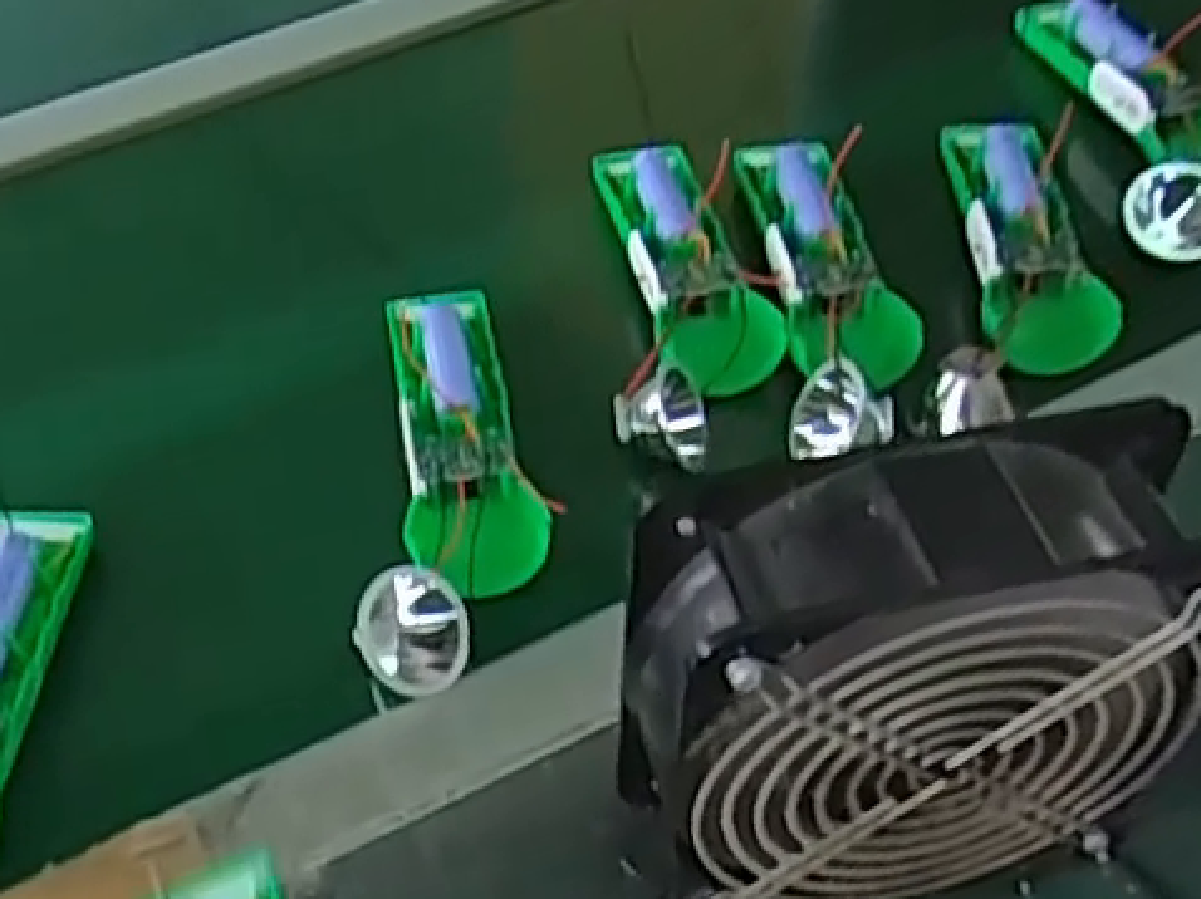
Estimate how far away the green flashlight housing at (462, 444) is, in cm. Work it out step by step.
Opposite edges: (464, 292), (486, 599)
True span ~ 11.6 cm
Span in the image = sqrt((486 - 464)**2 + (599 - 292)**2) = 308 px
Focal length ~ 1470 px
Distance = focal length * true span / span in the image = 1470 * 11.6 / 308 = 55.4 cm
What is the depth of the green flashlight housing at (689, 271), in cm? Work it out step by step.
Opposite edges: (613, 151), (753, 389)
True span ~ 11.3 cm
Span in the image = sqrt((753 - 613)**2 + (389 - 151)**2) = 276 px
Distance = focal length * true span / span in the image = 1470 * 11.3 / 276 = 60.2 cm
